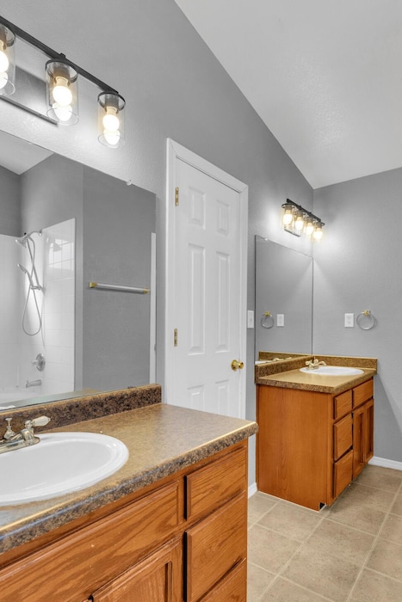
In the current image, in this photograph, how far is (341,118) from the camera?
2.62 metres

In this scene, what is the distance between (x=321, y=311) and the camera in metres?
3.36

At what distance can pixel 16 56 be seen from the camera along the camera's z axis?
1.28 metres

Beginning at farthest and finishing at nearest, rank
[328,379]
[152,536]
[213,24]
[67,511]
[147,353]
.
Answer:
[328,379]
[213,24]
[147,353]
[152,536]
[67,511]

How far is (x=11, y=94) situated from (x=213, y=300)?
133 centimetres

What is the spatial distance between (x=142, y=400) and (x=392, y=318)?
7.60ft

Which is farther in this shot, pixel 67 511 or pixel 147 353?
pixel 147 353

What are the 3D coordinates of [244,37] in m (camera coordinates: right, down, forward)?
(0.24, -1.45, 2.12)

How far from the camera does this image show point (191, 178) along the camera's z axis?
205cm

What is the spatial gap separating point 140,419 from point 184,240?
99cm

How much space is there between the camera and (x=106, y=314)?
154 cm

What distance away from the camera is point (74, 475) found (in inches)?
39.5

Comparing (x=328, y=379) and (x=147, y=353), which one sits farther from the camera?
(x=328, y=379)

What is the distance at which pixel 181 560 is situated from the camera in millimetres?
1006

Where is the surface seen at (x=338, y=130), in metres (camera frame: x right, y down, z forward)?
(1.02, -1.25, 2.74)

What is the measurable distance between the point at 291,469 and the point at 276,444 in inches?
7.1

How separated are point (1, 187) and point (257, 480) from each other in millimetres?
2347

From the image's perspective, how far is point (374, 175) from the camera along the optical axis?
3.14 metres

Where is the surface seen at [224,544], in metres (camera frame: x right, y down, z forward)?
(0.08, 0.81, 1.16)

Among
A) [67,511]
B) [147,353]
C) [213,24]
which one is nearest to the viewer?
[67,511]

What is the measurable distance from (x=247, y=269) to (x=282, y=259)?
571 millimetres

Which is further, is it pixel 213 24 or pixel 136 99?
pixel 213 24

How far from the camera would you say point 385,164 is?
9.91 ft
